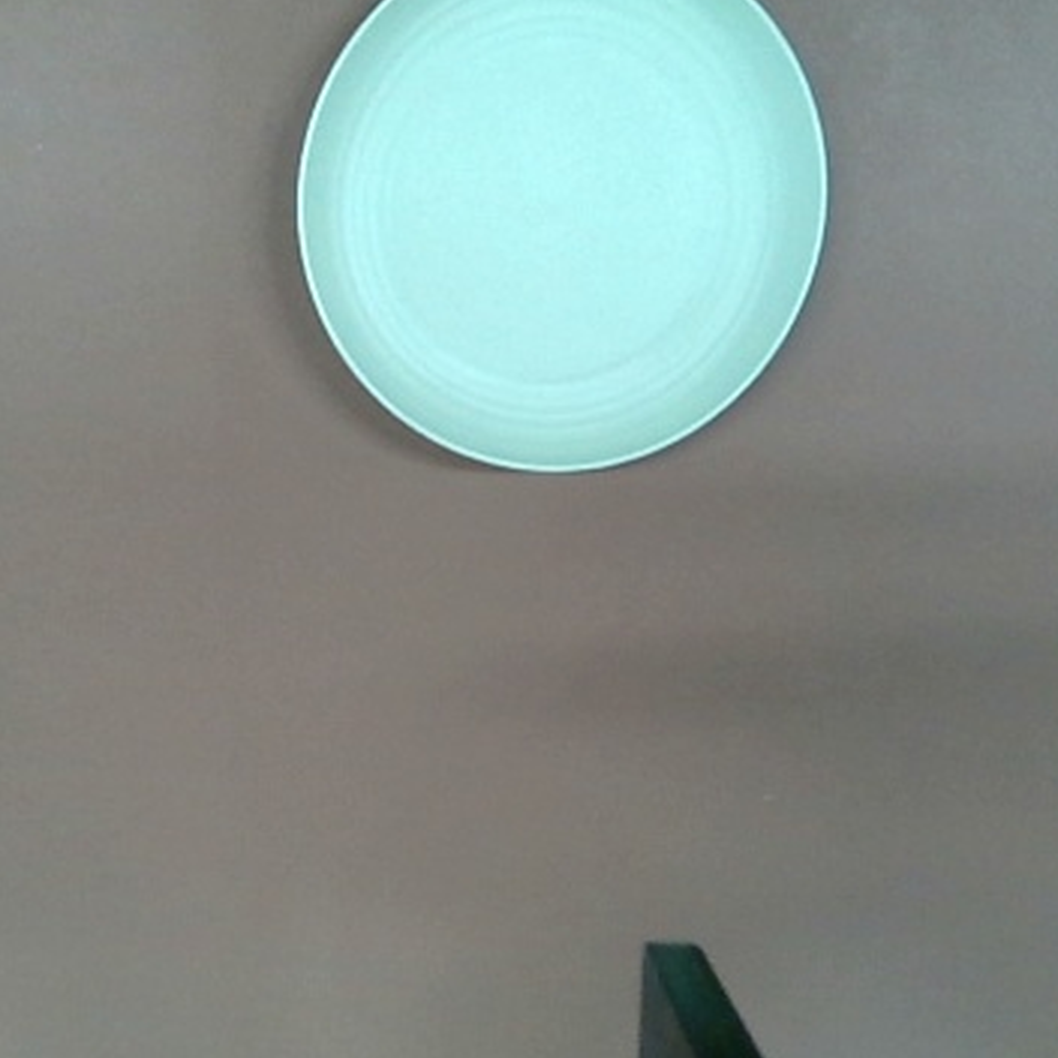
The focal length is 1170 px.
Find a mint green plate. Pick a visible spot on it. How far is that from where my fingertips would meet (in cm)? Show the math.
Where the fingertips would meet: at (309, 969), depth ≈ 16.4 cm
Mint green plate: at (560, 193), depth ≈ 50.2 cm
Forward = object depth - fingertip depth = 50.2 - 16.4 = 33.8 cm
Right of the fingertips ≈ 8.6 cm
Down from the fingertips ≈ -21.2 cm
Straight-line distance = √(forward² + right² + down²) = √(33.8² + 8.6² + (-21.2)²) = 40.8 cm
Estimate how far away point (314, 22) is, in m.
0.49
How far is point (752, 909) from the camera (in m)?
0.59
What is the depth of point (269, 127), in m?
0.50
